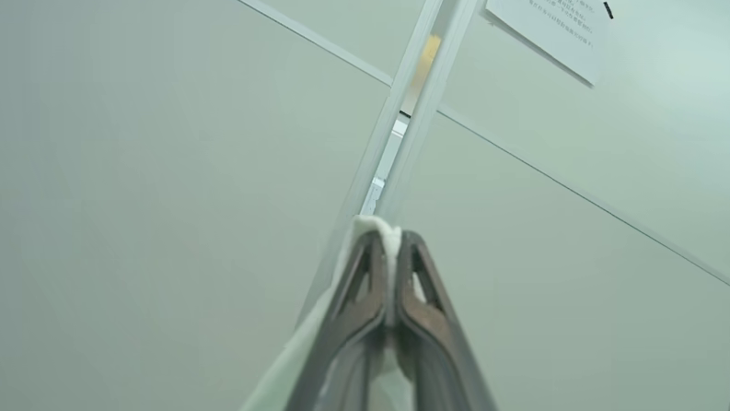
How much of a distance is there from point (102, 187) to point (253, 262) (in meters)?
0.236

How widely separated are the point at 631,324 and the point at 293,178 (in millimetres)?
757

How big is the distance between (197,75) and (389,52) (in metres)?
0.337

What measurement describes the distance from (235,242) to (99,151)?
229 mm

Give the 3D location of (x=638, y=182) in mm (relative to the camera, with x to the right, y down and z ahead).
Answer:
(605, -50, 980)

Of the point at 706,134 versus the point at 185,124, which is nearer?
the point at 185,124

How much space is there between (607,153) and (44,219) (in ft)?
3.374

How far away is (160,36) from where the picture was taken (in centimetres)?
70.7

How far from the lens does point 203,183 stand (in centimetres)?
69.3

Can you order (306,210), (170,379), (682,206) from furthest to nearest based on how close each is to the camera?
(682,206) → (306,210) → (170,379)

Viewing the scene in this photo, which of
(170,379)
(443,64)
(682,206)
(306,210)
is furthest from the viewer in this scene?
(682,206)

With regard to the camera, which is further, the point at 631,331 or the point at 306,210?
the point at 631,331

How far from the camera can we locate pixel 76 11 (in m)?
0.671

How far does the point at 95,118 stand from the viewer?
0.655 metres

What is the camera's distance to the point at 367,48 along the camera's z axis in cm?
81.9

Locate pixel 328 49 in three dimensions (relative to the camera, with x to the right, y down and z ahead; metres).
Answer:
(-0.064, -0.273, 0.799)

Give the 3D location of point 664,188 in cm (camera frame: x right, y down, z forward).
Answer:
(68.2, -3.9, 100.4)

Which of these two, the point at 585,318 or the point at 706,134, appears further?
the point at 706,134

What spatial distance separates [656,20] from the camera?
3.509 feet

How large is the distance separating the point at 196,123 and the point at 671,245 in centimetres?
101.5

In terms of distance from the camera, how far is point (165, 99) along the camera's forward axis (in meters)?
0.693

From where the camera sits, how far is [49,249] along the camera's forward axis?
0.607m

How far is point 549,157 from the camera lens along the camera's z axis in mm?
908
